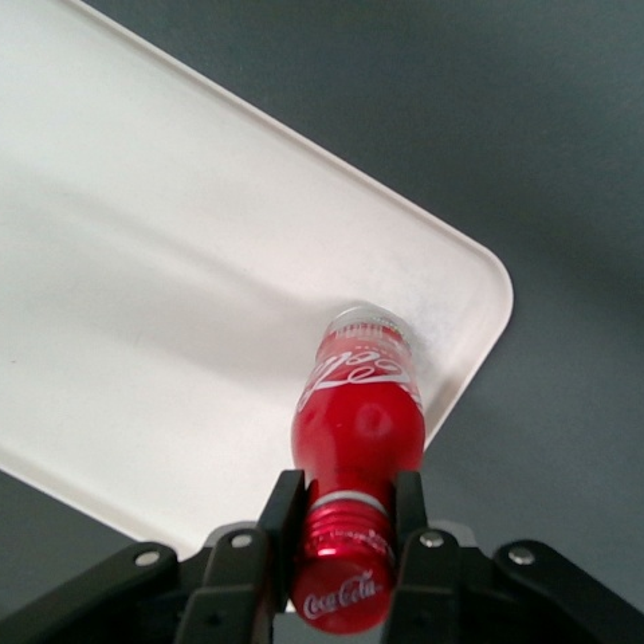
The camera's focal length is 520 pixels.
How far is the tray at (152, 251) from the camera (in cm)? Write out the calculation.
Actual span ≈ 27.5 cm
Edge pixels: (30, 483), (256, 110)
Apparent span = √((256 − 30)² + (483 − 110)²) = 436 px
Distance from the camera = focal length × actual span ÷ apparent span = 520 × 27.5 ÷ 436 = 32.8 cm
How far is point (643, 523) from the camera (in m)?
0.338
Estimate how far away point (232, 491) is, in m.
0.332
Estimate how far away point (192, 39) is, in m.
0.283
